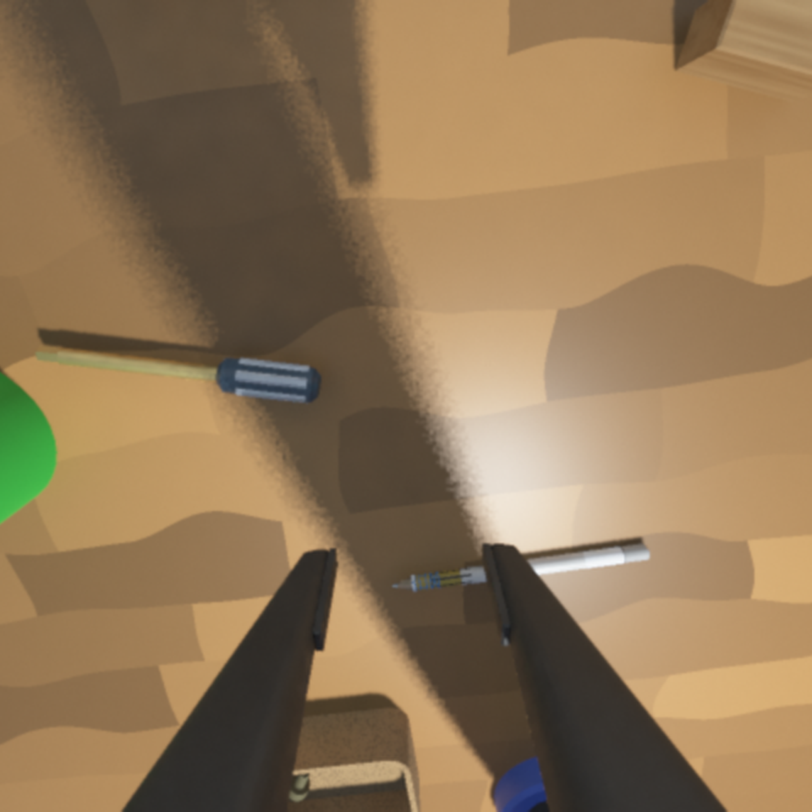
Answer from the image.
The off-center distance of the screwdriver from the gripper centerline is 3 in to the left.
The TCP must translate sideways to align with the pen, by 3 in to the right.
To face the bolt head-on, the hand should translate 3 in to the left and 11 in down.
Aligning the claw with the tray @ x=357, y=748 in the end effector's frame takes 1 in to the left and 9 in down.
